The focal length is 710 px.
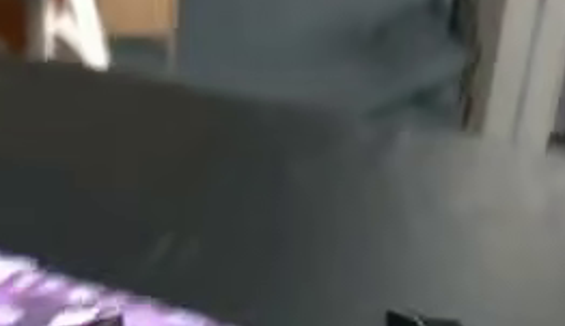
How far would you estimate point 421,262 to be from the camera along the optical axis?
415 mm

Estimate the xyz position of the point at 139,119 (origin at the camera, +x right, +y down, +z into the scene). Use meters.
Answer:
(-0.114, -0.034, 0.553)

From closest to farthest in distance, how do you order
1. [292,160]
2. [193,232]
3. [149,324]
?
[149,324], [193,232], [292,160]

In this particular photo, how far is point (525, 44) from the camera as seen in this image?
1.210 meters

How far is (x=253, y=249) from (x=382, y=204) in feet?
0.330

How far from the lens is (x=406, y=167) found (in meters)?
0.515

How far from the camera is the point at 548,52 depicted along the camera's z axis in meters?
1.207

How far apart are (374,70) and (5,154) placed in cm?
256.2

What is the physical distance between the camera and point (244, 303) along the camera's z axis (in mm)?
372

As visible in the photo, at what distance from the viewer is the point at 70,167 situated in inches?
18.92

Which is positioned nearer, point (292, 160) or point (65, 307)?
point (65, 307)

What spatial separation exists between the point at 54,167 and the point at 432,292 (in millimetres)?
262

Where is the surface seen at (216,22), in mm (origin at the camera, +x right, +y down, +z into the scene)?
(-321, -669, 3384)

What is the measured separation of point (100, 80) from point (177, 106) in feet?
0.292

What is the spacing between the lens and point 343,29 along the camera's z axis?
11.159 ft

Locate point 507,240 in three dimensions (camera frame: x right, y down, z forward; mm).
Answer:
(136, 47, 443)

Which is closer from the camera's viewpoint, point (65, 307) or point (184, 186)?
point (65, 307)

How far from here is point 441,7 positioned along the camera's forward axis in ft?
12.384

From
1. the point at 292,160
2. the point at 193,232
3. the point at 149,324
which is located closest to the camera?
the point at 149,324

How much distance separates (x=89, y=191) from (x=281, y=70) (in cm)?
247.5

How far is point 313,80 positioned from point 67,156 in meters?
2.369

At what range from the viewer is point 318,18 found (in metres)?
3.517
